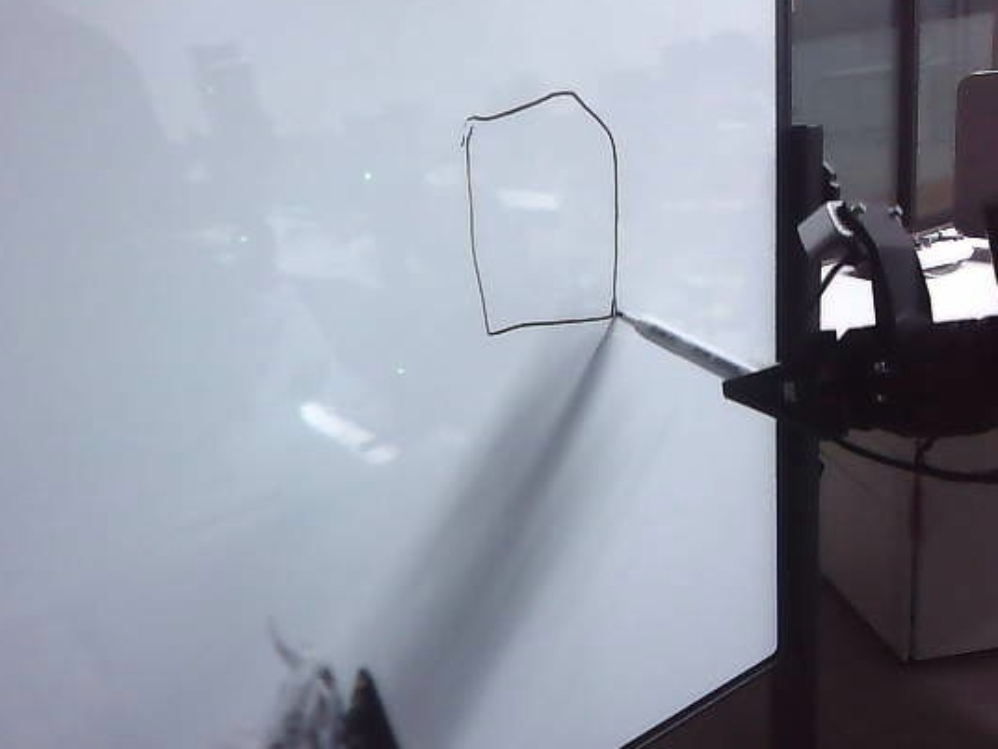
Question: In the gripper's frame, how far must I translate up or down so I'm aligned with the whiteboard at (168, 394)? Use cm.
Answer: 15 down

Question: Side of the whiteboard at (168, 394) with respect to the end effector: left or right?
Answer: left

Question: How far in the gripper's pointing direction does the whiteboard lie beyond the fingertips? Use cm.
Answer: 32

